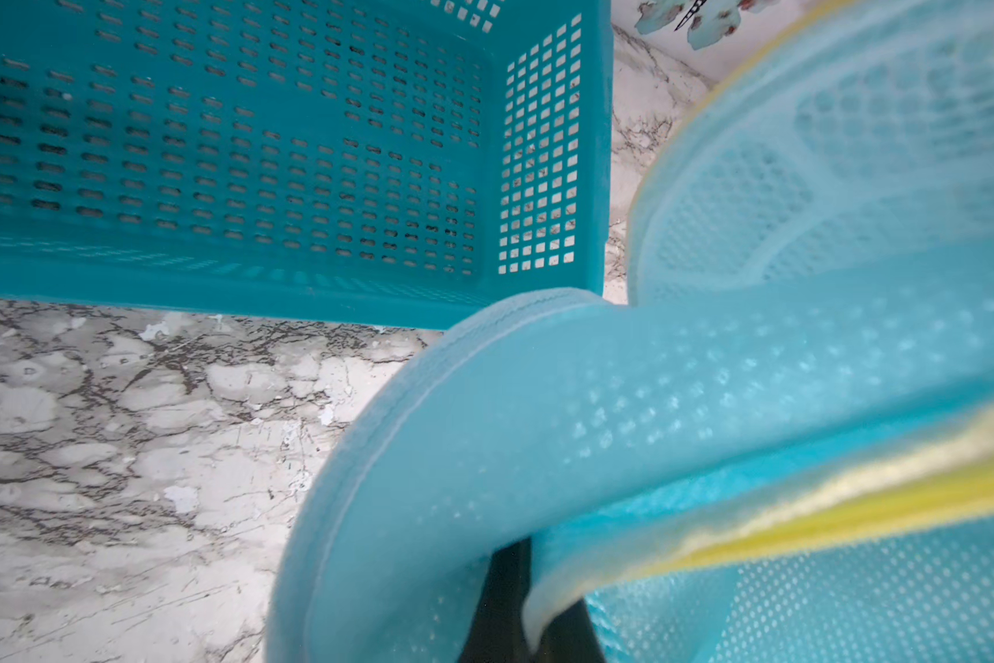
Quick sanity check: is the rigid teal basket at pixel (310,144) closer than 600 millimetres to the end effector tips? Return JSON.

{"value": true}

